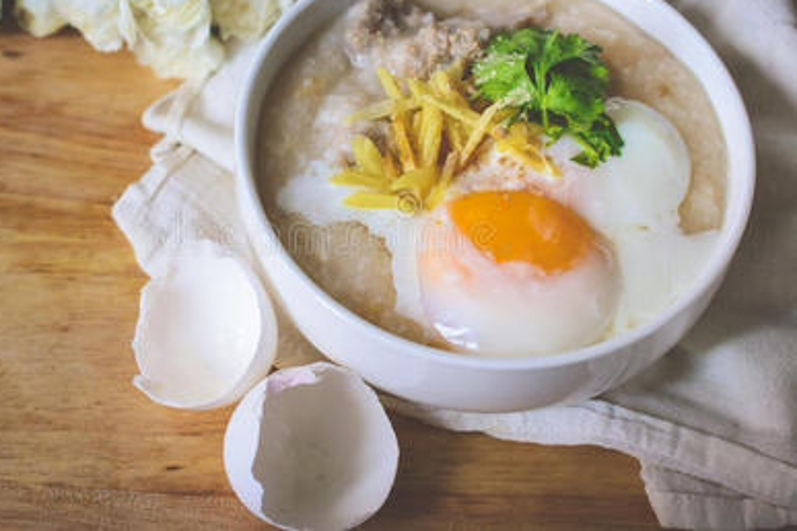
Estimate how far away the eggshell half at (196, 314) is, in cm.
37.7
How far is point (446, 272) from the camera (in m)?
0.354
